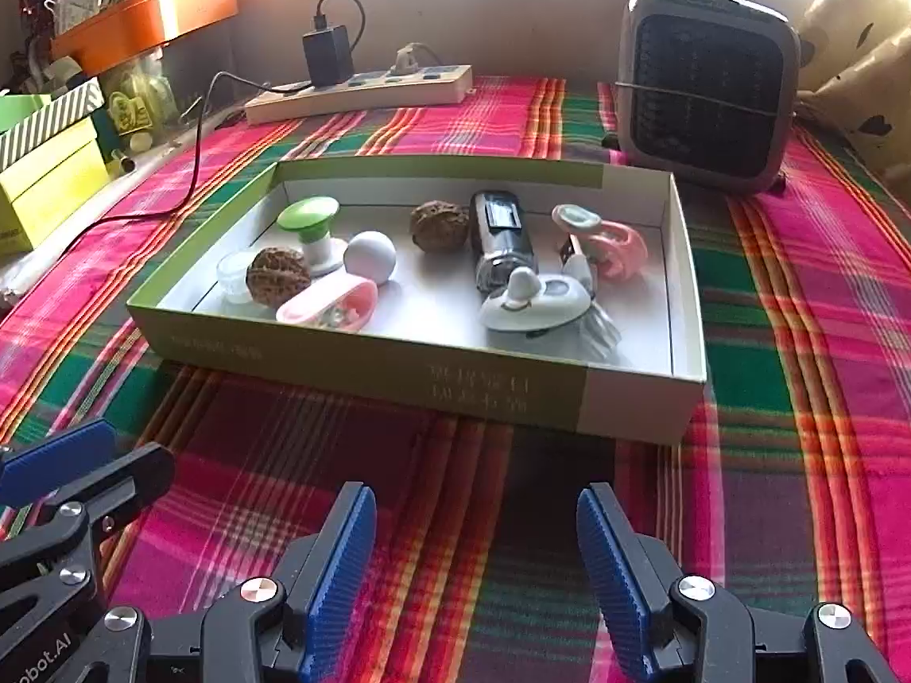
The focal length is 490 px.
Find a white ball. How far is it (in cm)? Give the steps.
Location: (371, 255)
Edge pixels: (346, 245), (394, 264)
Size in the image = sqrt((394 - 346)^2 + (264 - 245)^2) = 52 px
Physical size: about 2.4 cm
Distance = focal length * physical size / size in the image = 490 * 2.4 / 52 = 22.6 cm
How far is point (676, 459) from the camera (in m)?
0.159
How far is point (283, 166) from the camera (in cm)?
27.8
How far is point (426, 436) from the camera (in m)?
0.174
